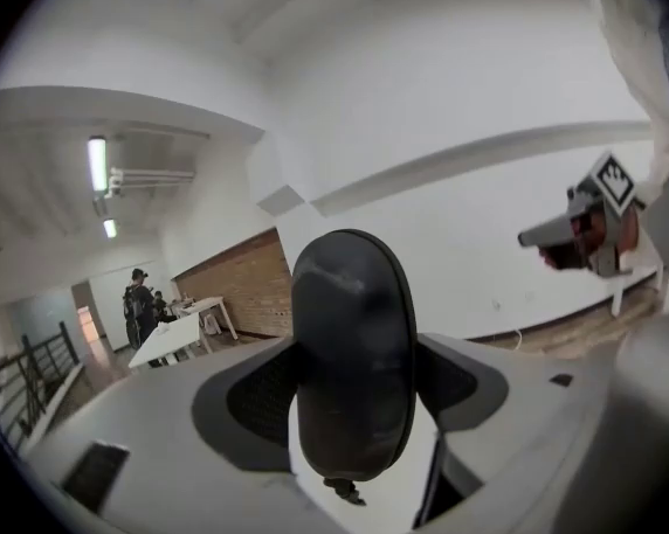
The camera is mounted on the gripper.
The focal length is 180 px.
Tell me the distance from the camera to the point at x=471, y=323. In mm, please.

1136 mm

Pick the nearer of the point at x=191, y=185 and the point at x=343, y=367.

The point at x=343, y=367

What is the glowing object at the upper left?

It is a ceiling light.

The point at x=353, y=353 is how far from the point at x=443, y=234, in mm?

1248 mm

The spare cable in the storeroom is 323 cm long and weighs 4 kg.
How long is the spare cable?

323 cm

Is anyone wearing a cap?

Yes, a person in dark clothes.

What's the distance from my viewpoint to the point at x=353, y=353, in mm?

91 mm

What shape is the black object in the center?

It is a tall, rounded oval.

